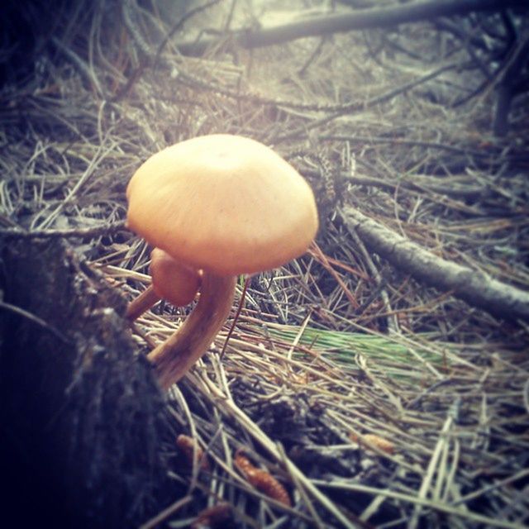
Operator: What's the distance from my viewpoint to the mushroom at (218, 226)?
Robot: About 186 mm.
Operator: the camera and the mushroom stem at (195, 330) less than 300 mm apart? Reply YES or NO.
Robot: YES
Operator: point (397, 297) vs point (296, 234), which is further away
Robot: That would be point (397, 297).
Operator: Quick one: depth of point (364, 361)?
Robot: 252 mm, roughly.
